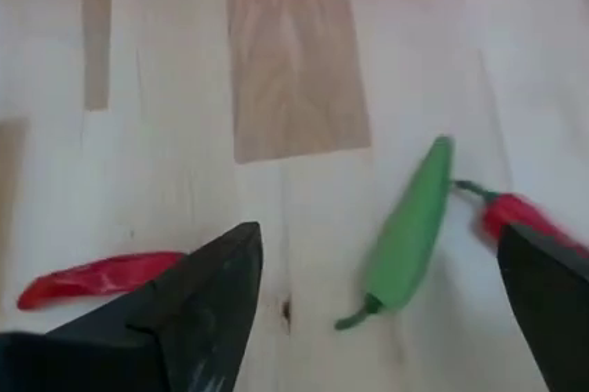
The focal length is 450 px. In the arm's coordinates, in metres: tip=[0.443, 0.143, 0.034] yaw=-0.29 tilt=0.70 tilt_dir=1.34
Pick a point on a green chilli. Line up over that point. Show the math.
Green chilli: pixel (409, 240)
Going straight down, the gripper lands at: (379, 256)
Gap right in the image ≈ 0.009 m
Gap up in the image ≈ 0.005 m
Image right, in the arm's axes = (cos(yaw), sin(yaw)) = (cos(-0.29), sin(-0.29)) = (0.958, -0.286)
Image up, in the arm's axes = (-sin(yaw), cos(yaw)) = (0.286, 0.958)
Move = gap right * image right + gap up * image up = 0.009 * (0.958, -0.286) + 0.005 * (0.286, 0.958) = (0.010, 0.002) m
Target = tip + move = (0.443, 0.143) + (0.010, 0.002) = (0.453, 0.145) m
Length of the move = sqrt(0.010^2 + 0.002^2) = 0.010 m
Lined up to begin with (within 0.02 m)? 0.010 < 0.02, so yes
